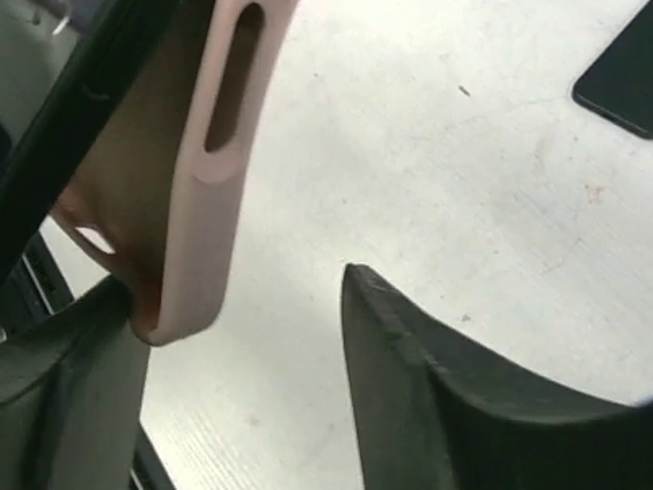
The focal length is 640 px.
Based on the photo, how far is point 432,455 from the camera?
0.08 metres

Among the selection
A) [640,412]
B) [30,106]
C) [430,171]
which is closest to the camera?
[640,412]

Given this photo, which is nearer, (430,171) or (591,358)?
(591,358)

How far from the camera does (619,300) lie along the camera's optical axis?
429 mm

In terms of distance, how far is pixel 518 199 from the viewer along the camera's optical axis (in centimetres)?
46.7

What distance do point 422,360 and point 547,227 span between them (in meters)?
0.39

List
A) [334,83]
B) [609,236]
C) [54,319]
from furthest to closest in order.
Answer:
[334,83] → [609,236] → [54,319]

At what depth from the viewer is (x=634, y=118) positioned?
47.0 centimetres

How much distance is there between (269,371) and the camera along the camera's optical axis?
446mm

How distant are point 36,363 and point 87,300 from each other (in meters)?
0.03

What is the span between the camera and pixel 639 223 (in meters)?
0.45

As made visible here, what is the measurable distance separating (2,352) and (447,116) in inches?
17.86

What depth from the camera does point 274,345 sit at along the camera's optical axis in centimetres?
45.3

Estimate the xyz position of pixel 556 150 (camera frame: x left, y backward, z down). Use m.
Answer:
(-0.165, -0.477, -0.069)

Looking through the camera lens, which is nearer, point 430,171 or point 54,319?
point 54,319

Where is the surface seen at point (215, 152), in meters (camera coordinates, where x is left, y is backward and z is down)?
(0.015, -0.085, -0.012)

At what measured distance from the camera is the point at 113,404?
10.3 cm

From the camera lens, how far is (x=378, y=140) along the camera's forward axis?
0.51m

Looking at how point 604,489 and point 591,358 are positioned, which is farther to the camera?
point 591,358

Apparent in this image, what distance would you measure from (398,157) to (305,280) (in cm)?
12.0

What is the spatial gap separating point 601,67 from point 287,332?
1.003 feet

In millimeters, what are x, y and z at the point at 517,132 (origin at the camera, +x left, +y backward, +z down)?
(-141, -488, -84)
